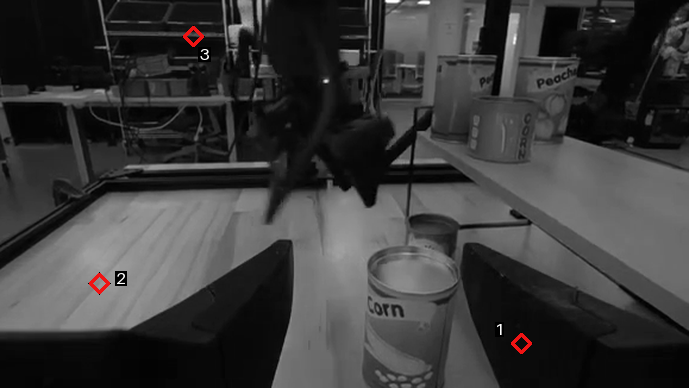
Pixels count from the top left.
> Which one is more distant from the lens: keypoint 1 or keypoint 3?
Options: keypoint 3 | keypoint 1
keypoint 3
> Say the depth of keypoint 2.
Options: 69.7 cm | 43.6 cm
43.6 cm
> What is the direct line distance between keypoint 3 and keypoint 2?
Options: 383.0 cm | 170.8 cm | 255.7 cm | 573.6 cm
383.0 cm
